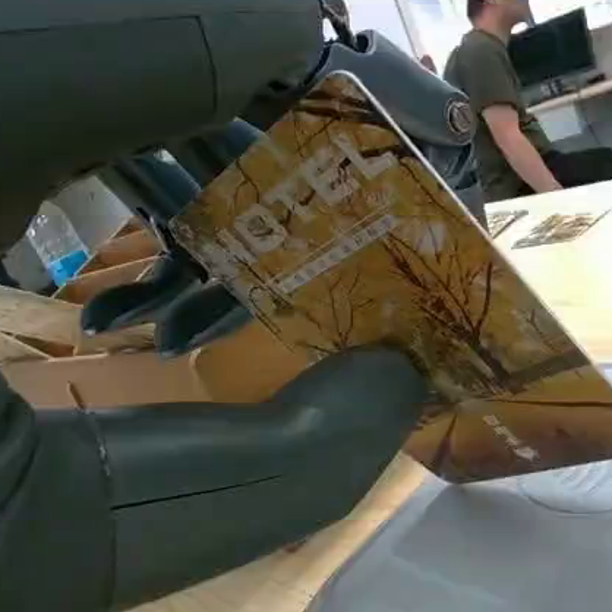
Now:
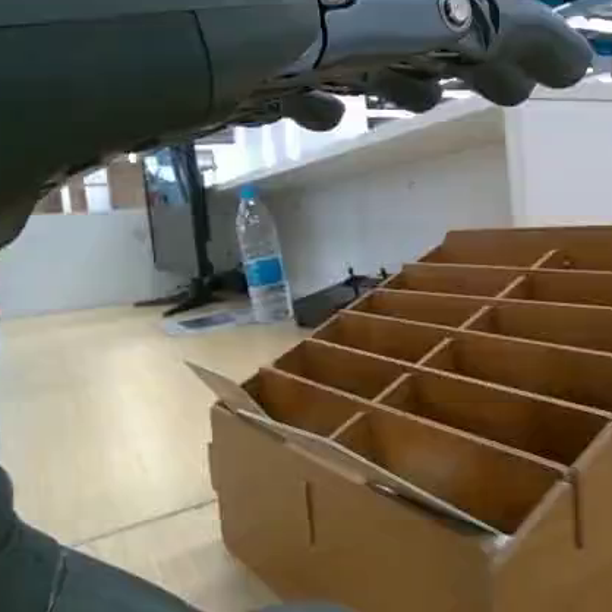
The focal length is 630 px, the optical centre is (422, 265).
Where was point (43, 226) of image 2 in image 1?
out of view
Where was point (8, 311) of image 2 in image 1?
out of view
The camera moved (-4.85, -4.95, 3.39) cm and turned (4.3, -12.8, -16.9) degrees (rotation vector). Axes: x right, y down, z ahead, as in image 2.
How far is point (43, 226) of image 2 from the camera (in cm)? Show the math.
Same point in image 1: out of view, so can't triangulate
Estimated depth ≈ 120.5 cm
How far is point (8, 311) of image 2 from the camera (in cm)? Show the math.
Same point in image 1: out of view, so can't triangulate
Estimated depth ≈ 118.6 cm
